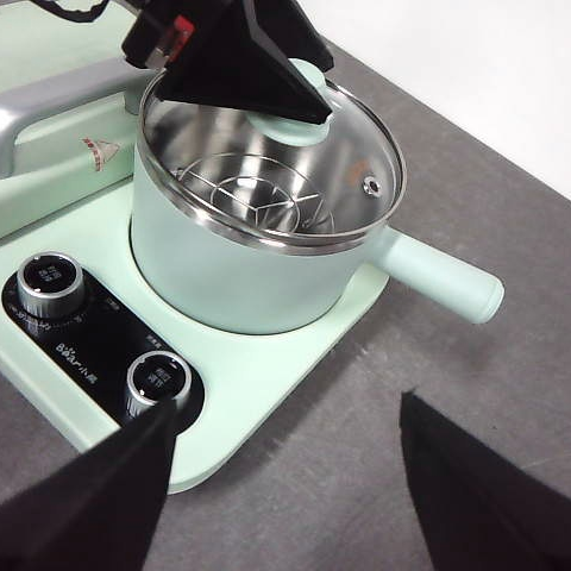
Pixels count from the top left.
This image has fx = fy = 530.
Which way, right or left, should the steel handle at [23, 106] be pushed, as seen from the camera, to bring it to the middle of the picture?
right

If the image were wrongly displayed as its mirror image, which way would one look from the steel handle to find the lid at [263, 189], left or right?
left

